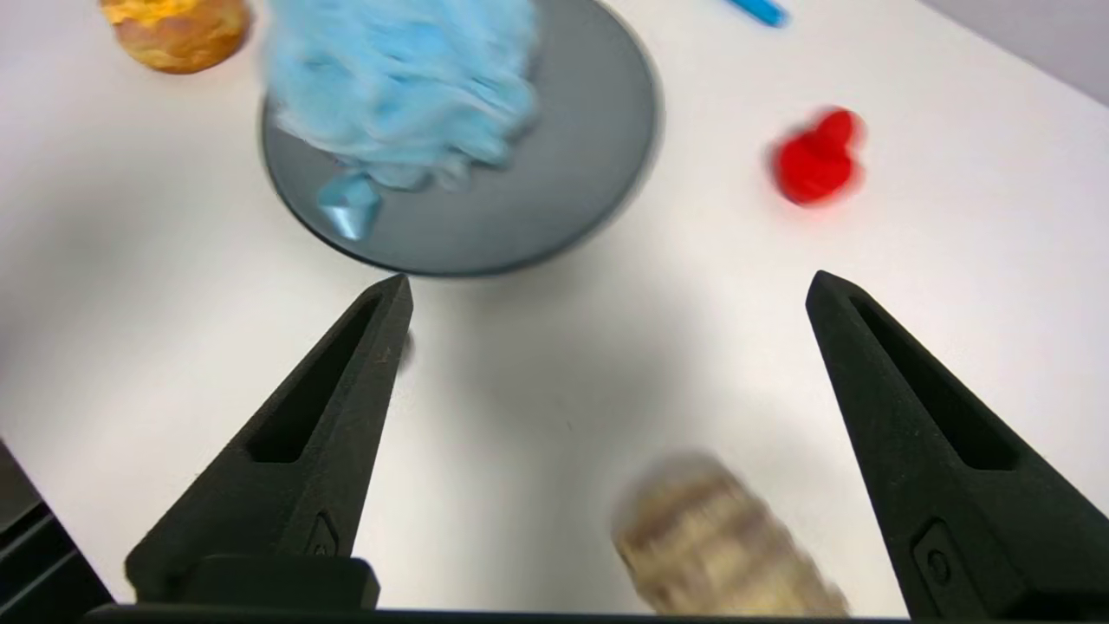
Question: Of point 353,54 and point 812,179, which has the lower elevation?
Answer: point 812,179

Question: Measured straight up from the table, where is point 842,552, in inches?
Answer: approx. 0.0 inches

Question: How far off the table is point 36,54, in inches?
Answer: approx. 0.0 inches

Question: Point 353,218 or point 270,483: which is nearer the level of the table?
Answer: point 353,218

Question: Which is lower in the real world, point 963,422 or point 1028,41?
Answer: point 1028,41

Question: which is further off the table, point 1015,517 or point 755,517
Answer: point 1015,517

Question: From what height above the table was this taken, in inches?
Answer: approx. 10.9 inches

